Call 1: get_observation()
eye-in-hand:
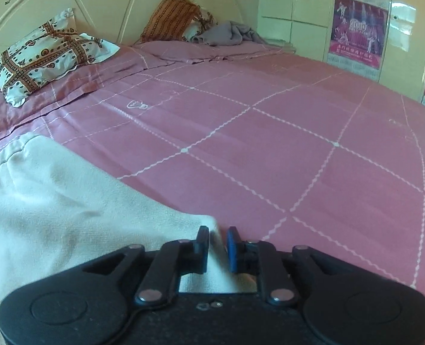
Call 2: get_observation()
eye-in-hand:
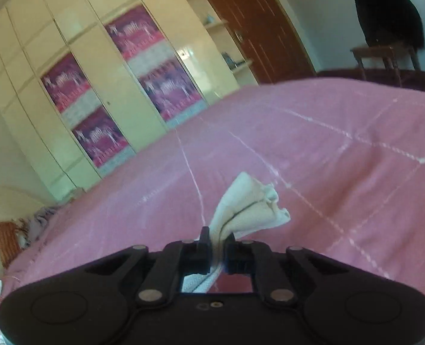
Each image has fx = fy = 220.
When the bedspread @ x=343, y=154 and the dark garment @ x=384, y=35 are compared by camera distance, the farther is the dark garment.
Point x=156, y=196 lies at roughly 579 millimetres from the camera.
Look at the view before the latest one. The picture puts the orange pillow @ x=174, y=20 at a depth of 853 millimetres.
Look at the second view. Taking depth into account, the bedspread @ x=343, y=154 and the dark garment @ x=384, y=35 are 1694 millimetres apart.
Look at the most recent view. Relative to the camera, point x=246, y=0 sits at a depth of 2065 millimetres.
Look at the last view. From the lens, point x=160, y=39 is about 1685 millimetres away.
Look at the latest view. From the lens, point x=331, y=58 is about 2140 millimetres away.
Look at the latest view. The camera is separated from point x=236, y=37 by 2201 millimetres.
